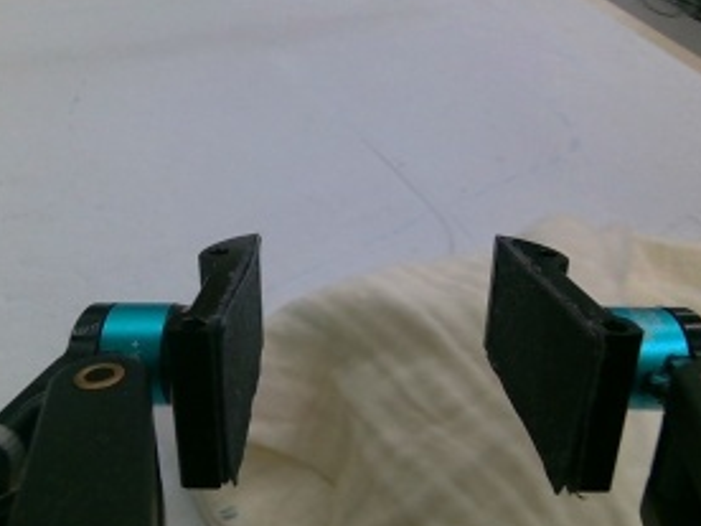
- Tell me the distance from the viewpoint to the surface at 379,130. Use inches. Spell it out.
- ten inches
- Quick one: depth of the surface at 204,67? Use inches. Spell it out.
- ten inches
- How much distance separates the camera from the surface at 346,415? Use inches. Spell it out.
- six inches
